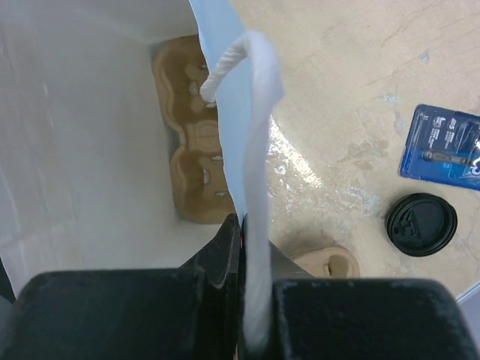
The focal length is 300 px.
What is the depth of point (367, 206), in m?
0.43
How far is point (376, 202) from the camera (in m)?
0.43
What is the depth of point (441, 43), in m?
0.39
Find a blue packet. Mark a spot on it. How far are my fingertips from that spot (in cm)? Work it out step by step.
Where the fingertips would meet: pixel (243, 220), depth ≈ 14.9 cm
Blue packet: pixel (442, 146), depth ≈ 41.6 cm
Forward = object depth - fingertip depth = 41.6 - 14.9 = 26.7 cm
Right of the fingertips ≈ 28.2 cm
Down from the fingertips ≈ -7.2 cm
Distance = sqrt(forward^2 + right^2 + down^2) = sqrt(26.7^2 + 28.2^2 + (-7.2)^2) = 39.5 cm
